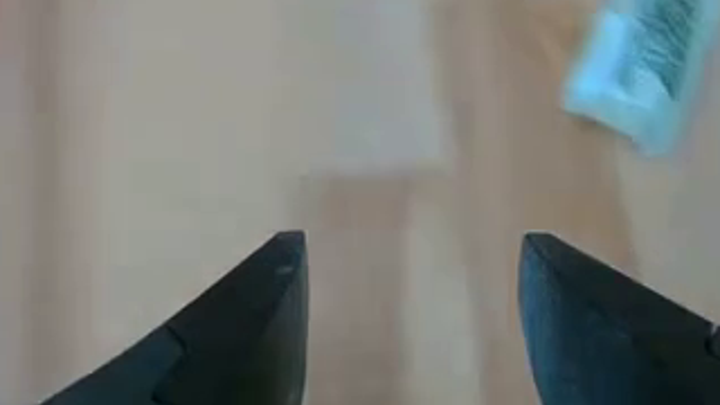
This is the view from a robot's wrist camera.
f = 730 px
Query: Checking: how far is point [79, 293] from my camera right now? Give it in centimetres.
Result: 16.9 cm
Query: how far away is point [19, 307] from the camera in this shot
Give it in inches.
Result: 6.6 in
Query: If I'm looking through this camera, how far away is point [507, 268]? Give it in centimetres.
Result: 18.0 cm
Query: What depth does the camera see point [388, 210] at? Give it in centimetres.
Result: 18.1 cm
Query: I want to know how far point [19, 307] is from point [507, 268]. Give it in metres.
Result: 0.114 m
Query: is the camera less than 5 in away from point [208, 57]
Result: Nope
